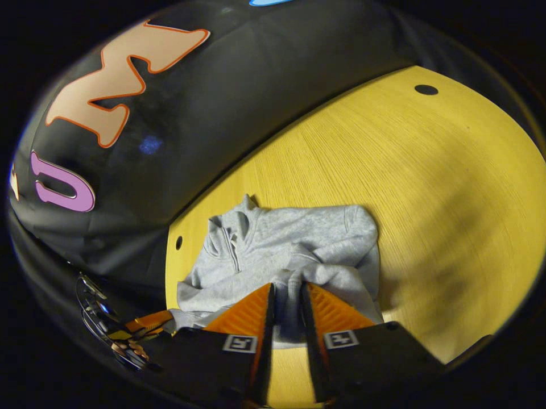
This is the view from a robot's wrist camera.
Query: Can you measure the spot at pixel x=373, y=201 to the spot at pixel x=322, y=313 (millimetres)? Just the number.
Result: 195
Query: How far are the spot at pixel x=297, y=232 and the spot at pixel x=269, y=232 from each other (millimetres)? Just the number.
Result: 51
Query: Going by depth from the camera, is the spot at pixel x=297, y=217 the nearer one relative to the spot at pixel x=373, y=201? (Y/N)
Result: N
